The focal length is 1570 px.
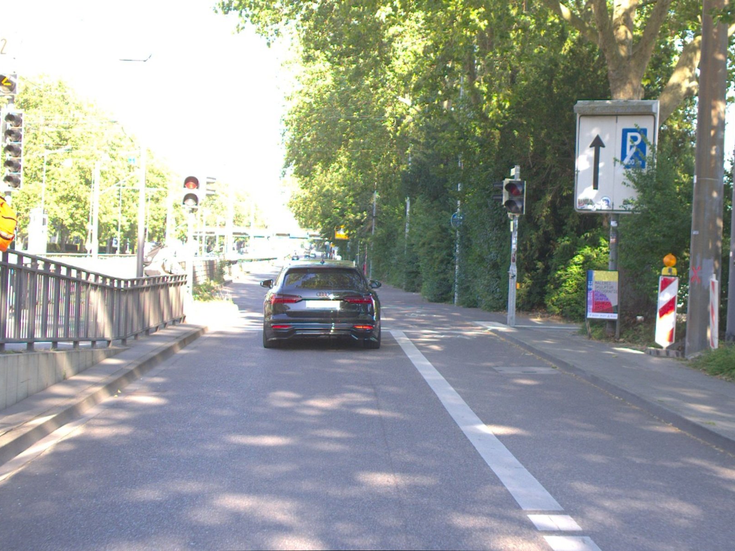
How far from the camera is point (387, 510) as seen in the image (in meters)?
9.94

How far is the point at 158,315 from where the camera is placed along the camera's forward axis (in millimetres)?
25345

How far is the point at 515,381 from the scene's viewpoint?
20383 mm

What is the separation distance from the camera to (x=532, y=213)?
34508mm

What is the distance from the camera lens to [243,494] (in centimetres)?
1061

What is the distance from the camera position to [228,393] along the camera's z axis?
60.0ft

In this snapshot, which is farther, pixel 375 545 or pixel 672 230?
pixel 672 230

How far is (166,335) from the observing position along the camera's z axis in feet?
89.7

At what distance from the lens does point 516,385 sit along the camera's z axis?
64.2 ft

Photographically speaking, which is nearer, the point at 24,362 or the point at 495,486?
the point at 495,486

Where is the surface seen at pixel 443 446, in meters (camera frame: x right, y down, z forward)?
(0.65, 1.44, 13.36)

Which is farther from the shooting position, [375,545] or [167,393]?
[167,393]

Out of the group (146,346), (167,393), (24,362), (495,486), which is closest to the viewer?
(495,486)

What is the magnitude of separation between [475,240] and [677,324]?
1088 inches

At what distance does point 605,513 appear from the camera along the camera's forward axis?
32.4 feet

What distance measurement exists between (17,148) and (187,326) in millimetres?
4702

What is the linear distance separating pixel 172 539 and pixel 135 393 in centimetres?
915

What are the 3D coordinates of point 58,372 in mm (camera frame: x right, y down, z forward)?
(-3095, 958, 15700)

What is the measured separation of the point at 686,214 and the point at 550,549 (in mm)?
17980

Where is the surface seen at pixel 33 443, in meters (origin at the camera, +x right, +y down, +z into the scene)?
(-2.63, 1.31, 12.34)

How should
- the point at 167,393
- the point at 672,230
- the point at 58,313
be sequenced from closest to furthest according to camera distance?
the point at 58,313 → the point at 167,393 → the point at 672,230

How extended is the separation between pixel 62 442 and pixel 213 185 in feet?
71.5

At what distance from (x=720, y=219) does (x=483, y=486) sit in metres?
14.5
